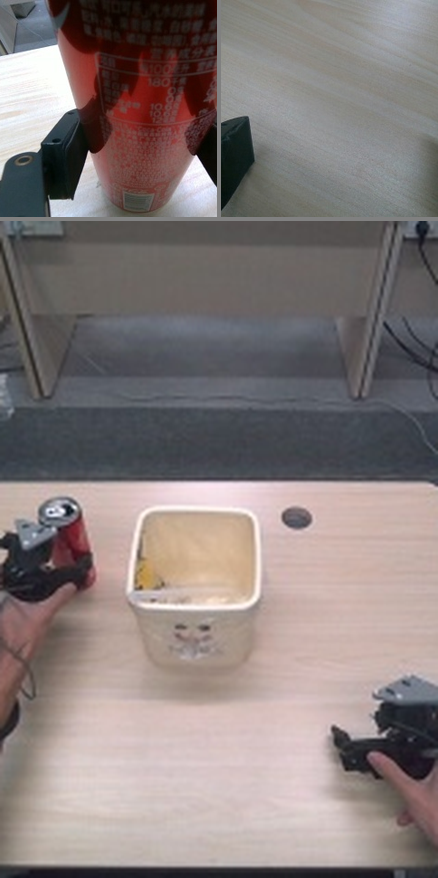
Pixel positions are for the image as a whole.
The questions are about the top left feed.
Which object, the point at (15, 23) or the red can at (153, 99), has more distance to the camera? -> the point at (15, 23)
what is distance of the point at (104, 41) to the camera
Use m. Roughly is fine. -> 0.04 metres
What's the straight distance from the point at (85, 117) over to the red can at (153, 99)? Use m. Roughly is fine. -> 0.03 metres
